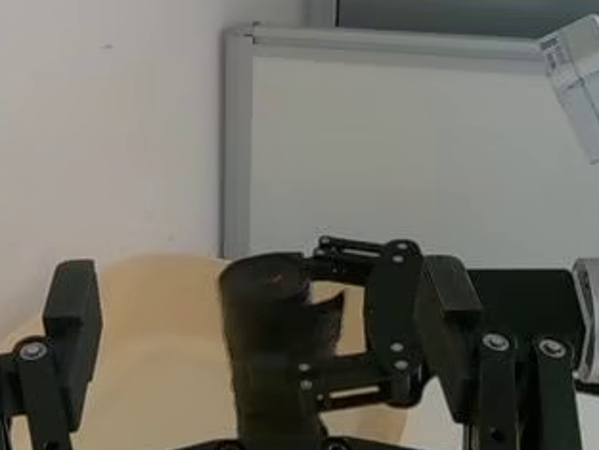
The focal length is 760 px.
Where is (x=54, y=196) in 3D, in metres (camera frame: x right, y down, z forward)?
(-0.191, -0.022, 0.576)

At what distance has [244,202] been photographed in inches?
34.33

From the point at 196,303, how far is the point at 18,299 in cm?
17.1

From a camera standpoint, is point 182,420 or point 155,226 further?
point 155,226

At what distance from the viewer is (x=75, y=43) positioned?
1.819 ft

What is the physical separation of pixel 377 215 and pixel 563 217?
0.622ft

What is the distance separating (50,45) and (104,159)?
128 mm

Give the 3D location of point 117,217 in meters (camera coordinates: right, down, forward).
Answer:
(-0.165, -0.007, 0.674)

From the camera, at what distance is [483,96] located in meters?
0.77

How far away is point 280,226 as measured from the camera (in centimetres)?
86.3

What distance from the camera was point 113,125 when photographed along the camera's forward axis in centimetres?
63.3

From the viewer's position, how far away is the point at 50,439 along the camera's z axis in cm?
13.9

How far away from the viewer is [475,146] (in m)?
0.79

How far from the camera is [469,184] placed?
800mm

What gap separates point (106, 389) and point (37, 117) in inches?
9.01

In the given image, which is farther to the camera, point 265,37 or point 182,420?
point 265,37

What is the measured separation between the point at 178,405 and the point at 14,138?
24.6 centimetres

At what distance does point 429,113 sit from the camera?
0.79 metres

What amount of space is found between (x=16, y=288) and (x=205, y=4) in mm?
345

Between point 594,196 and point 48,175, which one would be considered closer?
point 48,175

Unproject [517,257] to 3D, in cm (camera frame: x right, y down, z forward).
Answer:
(22.9, 3.4, 81.1)
